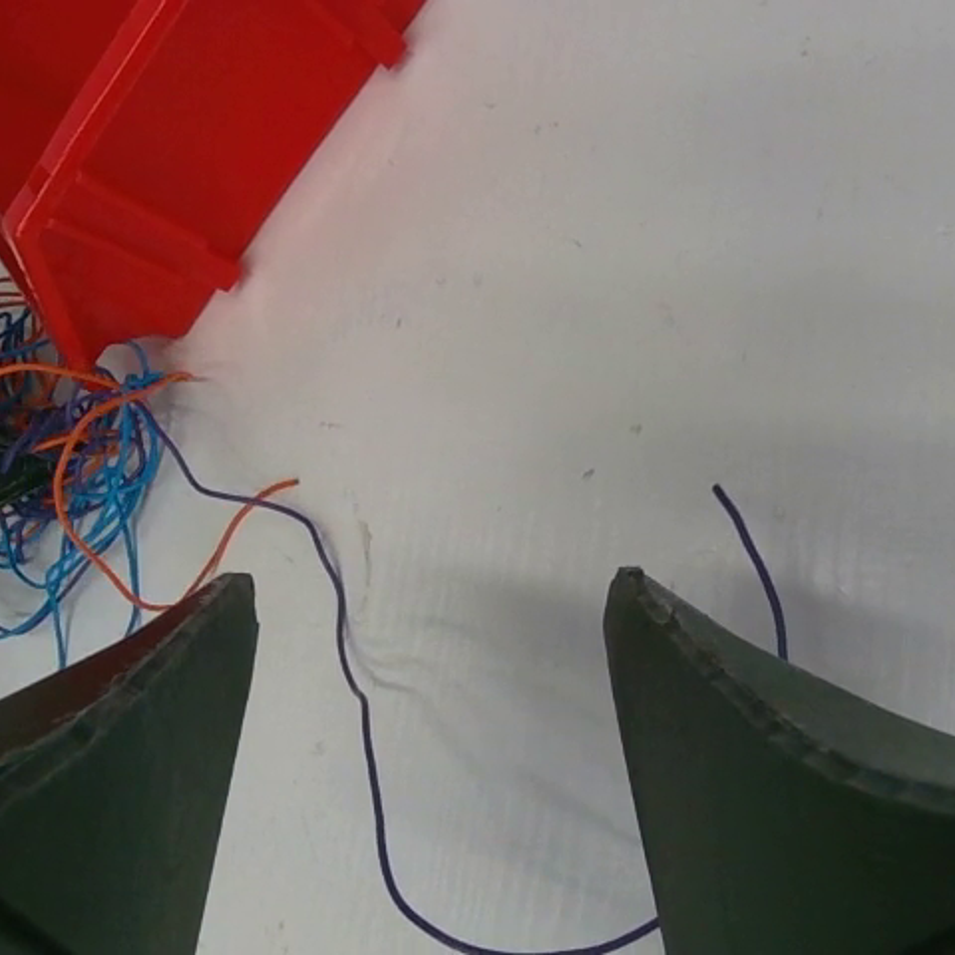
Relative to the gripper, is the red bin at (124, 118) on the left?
yes
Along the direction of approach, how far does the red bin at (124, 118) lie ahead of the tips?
0.148 m or so.
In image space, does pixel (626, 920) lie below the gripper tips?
Yes.
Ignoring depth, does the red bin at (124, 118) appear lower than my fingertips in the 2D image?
No.
